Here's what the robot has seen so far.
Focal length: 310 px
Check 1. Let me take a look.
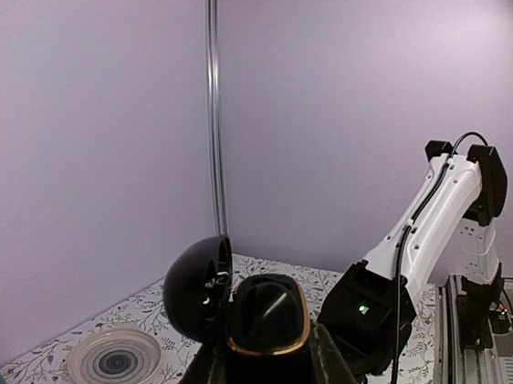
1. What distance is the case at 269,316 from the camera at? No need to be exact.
about 76 mm
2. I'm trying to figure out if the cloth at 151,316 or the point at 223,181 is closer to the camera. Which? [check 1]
the cloth at 151,316
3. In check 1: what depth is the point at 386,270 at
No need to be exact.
about 270 mm
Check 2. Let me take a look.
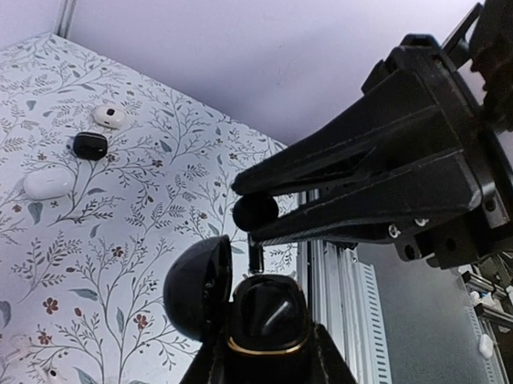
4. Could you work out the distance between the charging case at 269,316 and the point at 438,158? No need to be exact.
about 74 mm
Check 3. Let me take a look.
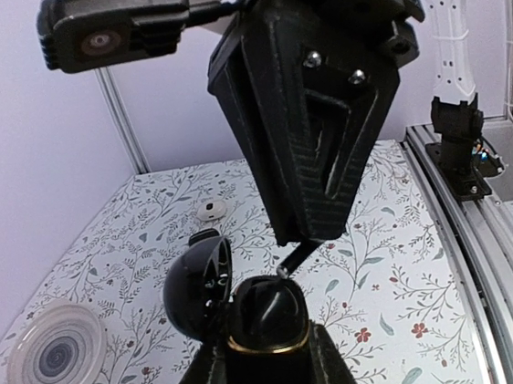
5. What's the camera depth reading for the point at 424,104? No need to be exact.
about 652 mm
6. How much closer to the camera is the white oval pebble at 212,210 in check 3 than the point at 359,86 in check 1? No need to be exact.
196 mm
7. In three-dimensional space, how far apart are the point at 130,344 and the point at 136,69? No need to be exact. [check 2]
about 648 mm
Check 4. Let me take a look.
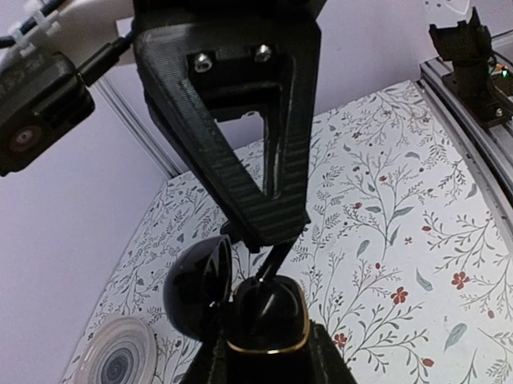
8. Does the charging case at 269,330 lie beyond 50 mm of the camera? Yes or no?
yes
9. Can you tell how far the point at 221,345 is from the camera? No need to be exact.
about 74 mm
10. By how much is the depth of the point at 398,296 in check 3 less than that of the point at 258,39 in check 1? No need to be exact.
529 mm
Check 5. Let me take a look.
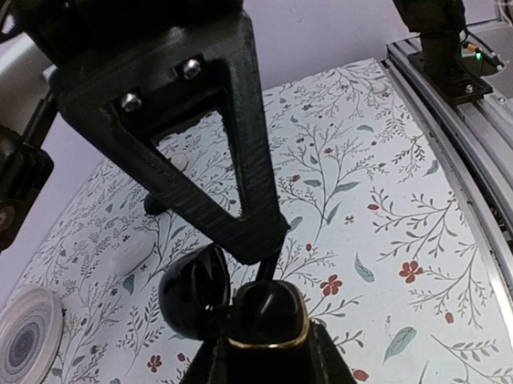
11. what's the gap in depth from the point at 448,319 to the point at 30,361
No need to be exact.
about 111 mm
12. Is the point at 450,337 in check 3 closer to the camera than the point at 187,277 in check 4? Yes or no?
no
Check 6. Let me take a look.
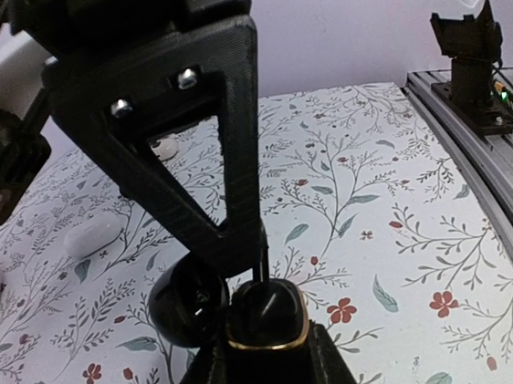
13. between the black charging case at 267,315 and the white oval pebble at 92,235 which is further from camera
the white oval pebble
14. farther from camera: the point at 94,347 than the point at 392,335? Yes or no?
yes
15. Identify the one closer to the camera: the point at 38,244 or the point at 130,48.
the point at 130,48
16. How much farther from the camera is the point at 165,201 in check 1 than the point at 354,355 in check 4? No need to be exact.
585 mm
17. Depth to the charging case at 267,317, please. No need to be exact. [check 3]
about 73 mm
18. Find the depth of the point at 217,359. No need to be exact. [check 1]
about 75 mm
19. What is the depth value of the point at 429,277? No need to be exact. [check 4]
about 270 mm
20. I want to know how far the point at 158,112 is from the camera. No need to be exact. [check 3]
about 781 mm
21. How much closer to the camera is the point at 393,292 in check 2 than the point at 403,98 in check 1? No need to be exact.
175 mm
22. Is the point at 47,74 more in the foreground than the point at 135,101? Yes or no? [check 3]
yes
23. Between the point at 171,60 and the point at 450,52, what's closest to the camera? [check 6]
the point at 171,60
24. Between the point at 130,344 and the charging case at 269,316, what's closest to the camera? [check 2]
the charging case at 269,316
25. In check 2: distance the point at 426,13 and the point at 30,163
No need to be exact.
about 790 mm
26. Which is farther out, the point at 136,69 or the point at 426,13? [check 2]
the point at 136,69
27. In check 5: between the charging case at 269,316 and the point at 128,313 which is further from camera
the point at 128,313
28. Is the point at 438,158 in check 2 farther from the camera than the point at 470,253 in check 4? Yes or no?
no
